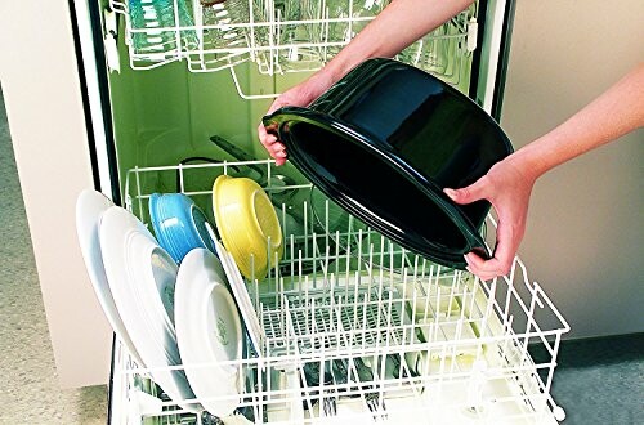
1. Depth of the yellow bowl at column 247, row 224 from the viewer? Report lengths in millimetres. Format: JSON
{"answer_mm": 1727}
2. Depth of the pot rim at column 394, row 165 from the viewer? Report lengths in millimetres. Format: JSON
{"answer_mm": 1383}
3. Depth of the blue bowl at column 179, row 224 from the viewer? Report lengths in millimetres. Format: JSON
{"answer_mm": 1684}
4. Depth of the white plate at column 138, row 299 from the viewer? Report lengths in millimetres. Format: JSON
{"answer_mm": 1470}
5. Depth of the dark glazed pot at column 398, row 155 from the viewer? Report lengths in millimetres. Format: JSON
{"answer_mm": 1382}
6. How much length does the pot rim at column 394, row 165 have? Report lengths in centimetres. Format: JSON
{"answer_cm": 29.0}
